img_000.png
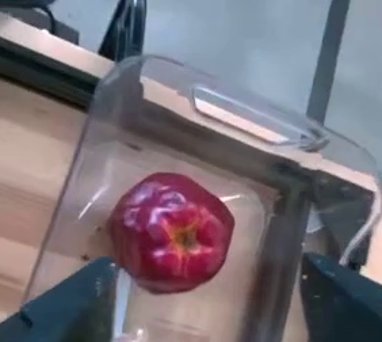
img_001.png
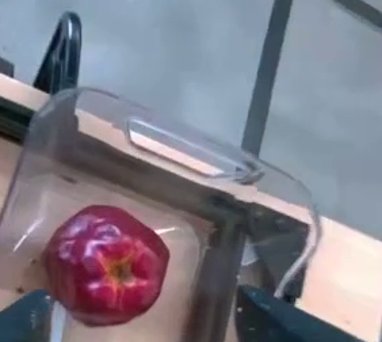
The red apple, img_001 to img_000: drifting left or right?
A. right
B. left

A

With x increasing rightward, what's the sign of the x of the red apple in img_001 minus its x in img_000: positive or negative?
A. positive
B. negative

B

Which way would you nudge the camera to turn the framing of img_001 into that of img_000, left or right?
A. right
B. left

B

